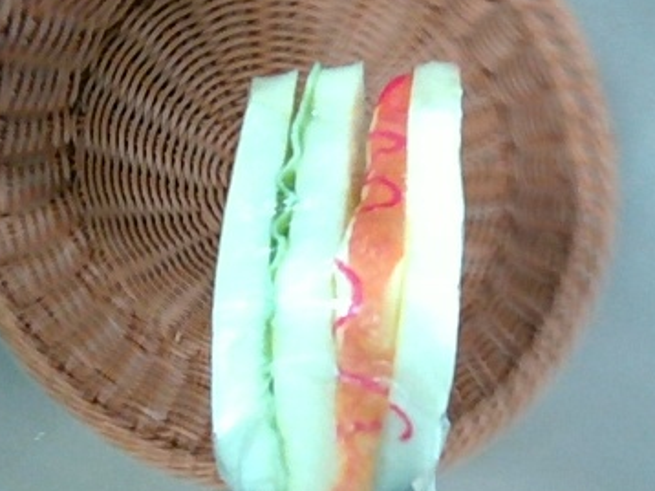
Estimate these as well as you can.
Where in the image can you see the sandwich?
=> <337, 332>
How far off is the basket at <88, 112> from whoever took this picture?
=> 35.0cm
